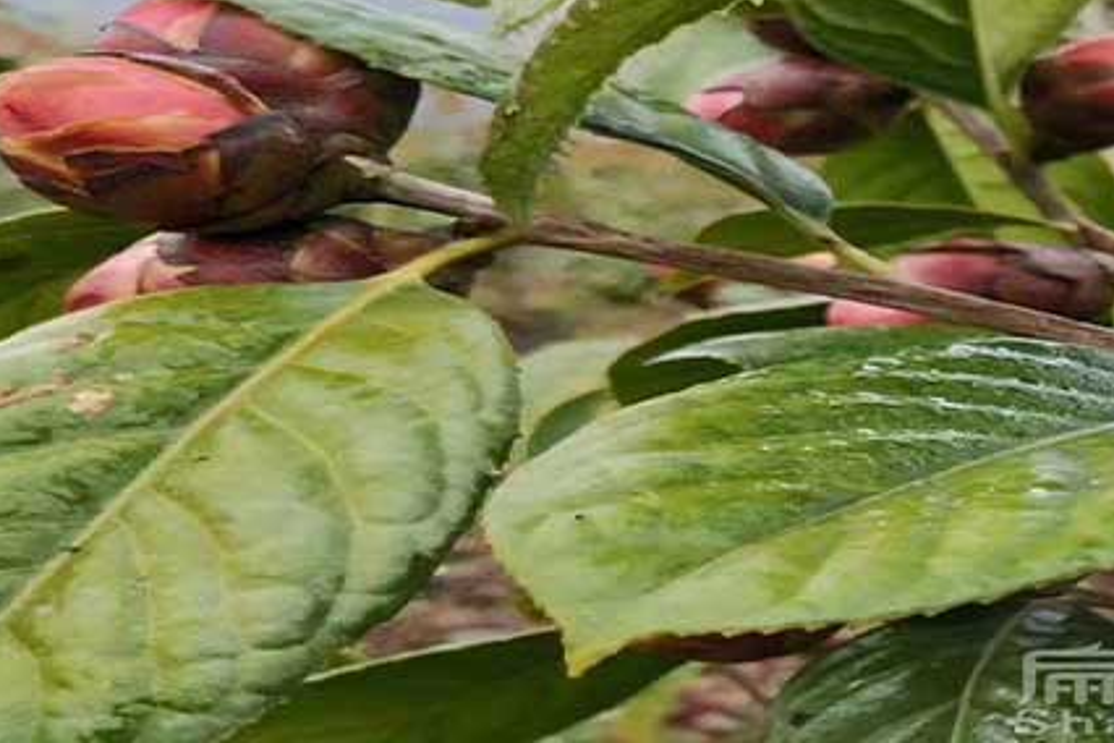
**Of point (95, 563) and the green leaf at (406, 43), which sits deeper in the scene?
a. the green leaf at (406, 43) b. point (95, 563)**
a

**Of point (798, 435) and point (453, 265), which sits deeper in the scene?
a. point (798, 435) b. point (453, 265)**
b

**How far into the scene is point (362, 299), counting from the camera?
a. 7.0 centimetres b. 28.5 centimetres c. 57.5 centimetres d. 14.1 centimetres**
b

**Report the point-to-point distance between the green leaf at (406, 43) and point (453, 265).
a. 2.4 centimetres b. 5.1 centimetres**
a

